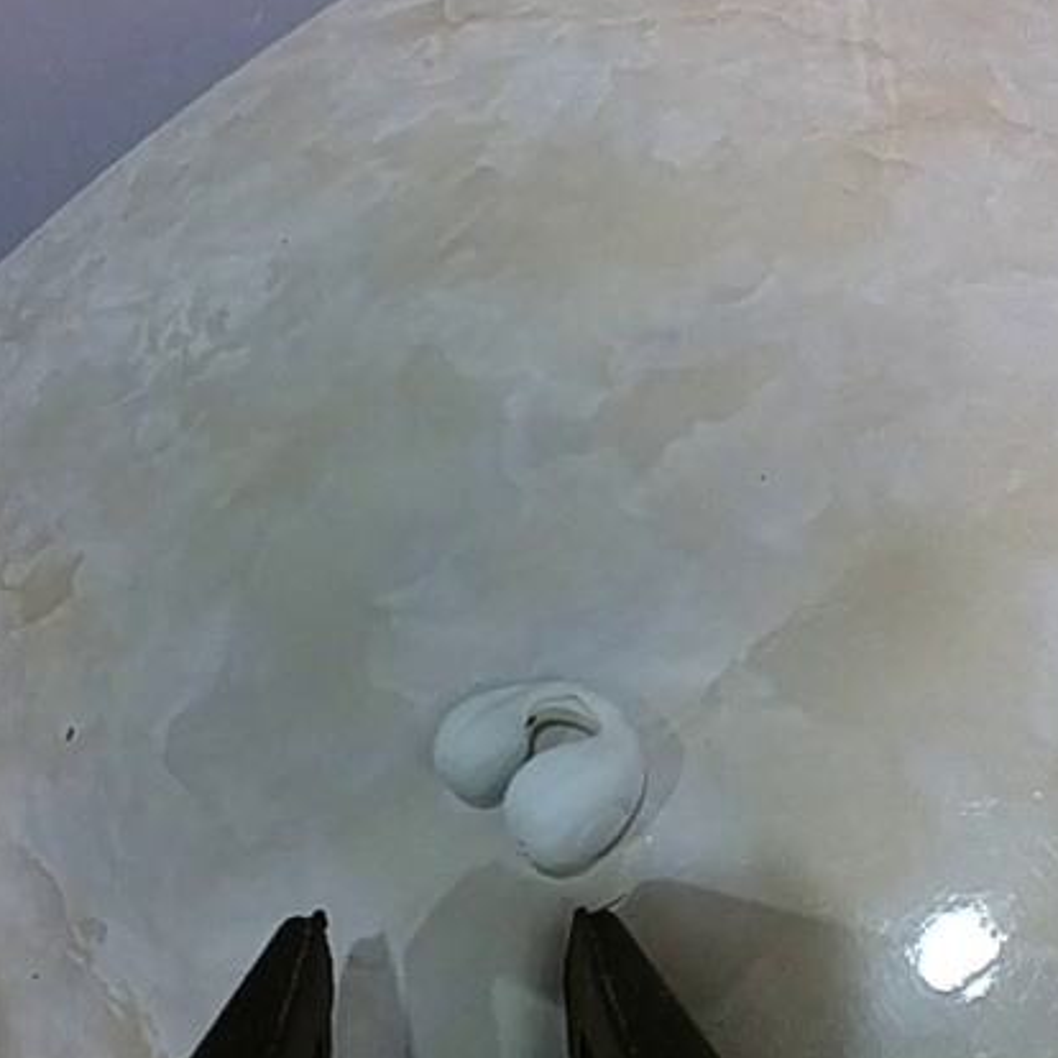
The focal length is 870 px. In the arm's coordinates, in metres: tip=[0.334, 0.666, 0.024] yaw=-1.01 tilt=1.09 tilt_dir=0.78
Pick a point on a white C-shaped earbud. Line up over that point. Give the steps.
White C-shaped earbud: at (568, 801)
Going straight down, the gripper lands at: (483, 960)
Gap right in the image ~ 0.014 m
Gap up in the image ~ 0.018 m
Image right, in the arm's axes = (cos(yaw), sin(yaw)) = (cos(-1.01), sin(-1.01)) = (0.532, -0.847)
Image up, in the arm's axes = (-sin(yaw), cos(yaw)) = (0.847, 0.532)
Move = gap right * image right + gap up * image up = 0.014 * (0.532, -0.847) + 0.018 * (0.847, 0.532) = (0.023, -0.002) m
New position = tip + move = (0.334, 0.666) + (0.023, -0.002) = (0.357, 0.664) m
Distance to move = sqrt(0.023**2 + (-0.002)**2) = 0.023 m
Already lined up (within 0.02 m)? 0.023 >= 0.02, so no
